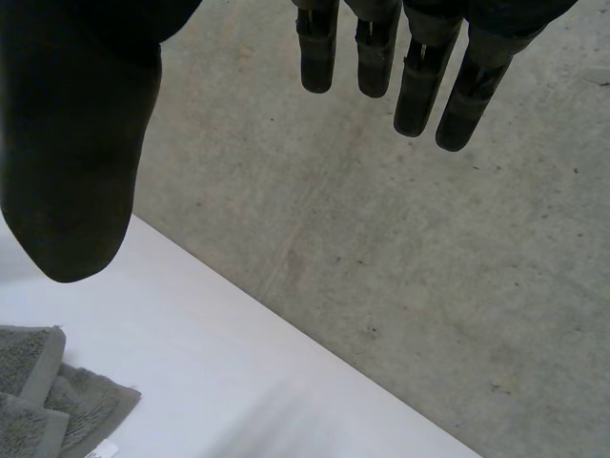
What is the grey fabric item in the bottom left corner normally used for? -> Drying or wiping things
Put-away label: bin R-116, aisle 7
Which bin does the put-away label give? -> The label gives bin R-116.
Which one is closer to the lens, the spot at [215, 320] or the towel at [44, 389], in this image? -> towel at [44, 389]
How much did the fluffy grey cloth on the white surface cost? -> I can't tell its price from the photo.
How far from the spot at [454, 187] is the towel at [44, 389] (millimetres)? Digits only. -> 571
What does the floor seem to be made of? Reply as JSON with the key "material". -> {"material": "concrete"}
